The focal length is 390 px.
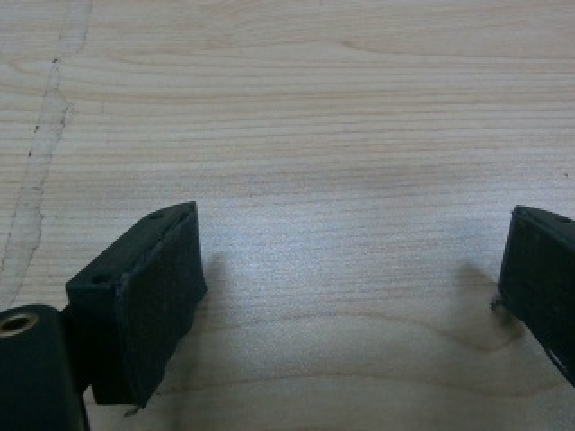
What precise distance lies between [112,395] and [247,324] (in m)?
0.041

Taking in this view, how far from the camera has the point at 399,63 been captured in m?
0.143

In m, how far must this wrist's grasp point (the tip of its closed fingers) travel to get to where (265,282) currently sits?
0.027

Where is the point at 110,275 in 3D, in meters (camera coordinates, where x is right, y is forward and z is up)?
(-0.030, 0.068, -0.010)

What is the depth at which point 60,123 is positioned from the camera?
0.143 m

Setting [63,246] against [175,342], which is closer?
[175,342]

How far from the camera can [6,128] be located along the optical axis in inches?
5.65

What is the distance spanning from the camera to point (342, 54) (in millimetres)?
147

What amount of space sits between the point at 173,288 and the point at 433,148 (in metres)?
0.092

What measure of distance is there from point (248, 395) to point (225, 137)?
8.1 centimetres

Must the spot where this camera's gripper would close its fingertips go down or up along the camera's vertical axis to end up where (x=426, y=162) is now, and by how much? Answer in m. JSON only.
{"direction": "up", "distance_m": 0.025}

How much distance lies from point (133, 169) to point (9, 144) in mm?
46

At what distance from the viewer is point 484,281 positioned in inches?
4.20

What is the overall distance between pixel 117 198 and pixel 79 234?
0.015 metres

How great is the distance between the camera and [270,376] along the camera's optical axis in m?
0.101

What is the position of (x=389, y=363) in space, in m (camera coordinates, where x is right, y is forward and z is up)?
(0.026, 0.099, -0.039)

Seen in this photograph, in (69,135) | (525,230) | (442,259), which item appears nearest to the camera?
(525,230)

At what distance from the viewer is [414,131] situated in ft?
0.424

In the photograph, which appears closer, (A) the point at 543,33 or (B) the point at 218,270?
(B) the point at 218,270

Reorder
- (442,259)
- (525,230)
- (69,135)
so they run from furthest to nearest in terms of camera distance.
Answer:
(69,135) > (442,259) > (525,230)

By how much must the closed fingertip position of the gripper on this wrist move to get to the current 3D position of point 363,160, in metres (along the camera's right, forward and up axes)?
(0.007, 0.014, 0.026)

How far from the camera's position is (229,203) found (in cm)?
12.3

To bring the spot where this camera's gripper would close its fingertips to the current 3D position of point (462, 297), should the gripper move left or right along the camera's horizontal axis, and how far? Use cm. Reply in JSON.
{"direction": "right", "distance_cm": 3.1}

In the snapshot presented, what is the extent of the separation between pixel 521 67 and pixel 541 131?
0.098 feet

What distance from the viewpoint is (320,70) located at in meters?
0.145

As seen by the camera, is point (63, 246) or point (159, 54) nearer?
point (63, 246)

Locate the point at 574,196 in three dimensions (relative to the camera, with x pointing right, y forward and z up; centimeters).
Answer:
(8.8, 11.3, 0.6)
